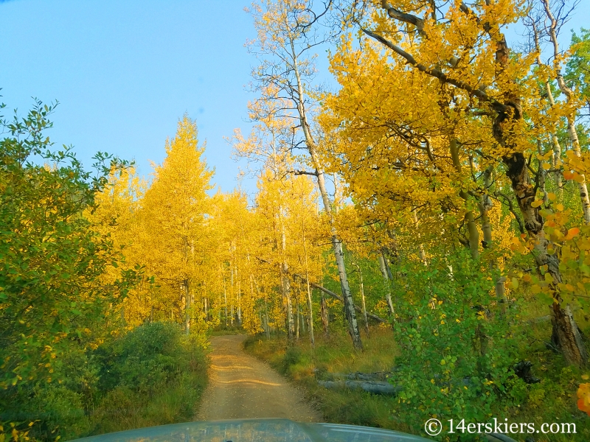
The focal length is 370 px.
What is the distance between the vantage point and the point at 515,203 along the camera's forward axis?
65.0 feet

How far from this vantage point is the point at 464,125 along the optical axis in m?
6.33

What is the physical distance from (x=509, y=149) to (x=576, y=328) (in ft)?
10.3

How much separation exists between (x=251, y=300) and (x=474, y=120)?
16770mm

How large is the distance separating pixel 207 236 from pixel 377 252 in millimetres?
8428

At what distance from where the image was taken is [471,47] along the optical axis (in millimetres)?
5852

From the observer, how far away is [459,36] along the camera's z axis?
18.9 ft

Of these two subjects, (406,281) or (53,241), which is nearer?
(53,241)

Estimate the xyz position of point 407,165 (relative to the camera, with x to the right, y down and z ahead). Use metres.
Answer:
(2.13, -1.05, 7.06)

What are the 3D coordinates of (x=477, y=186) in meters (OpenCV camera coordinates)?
(3.03, -0.58, 6.19)

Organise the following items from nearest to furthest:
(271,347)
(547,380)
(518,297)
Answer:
(518,297)
(547,380)
(271,347)

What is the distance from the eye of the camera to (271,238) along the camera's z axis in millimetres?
19344

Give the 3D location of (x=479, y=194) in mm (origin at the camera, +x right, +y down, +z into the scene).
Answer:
(3382, -495, 6855)

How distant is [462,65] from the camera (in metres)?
5.64

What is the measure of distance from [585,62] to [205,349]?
60.1 feet

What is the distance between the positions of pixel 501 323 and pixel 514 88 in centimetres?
371

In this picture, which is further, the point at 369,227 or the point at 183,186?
the point at 183,186

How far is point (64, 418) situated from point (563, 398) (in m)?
7.06

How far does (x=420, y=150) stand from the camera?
8.23m

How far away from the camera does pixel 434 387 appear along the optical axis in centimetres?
370

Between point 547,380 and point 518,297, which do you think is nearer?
point 518,297

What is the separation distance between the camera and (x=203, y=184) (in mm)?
17531

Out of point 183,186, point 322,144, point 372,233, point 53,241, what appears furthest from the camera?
point 183,186
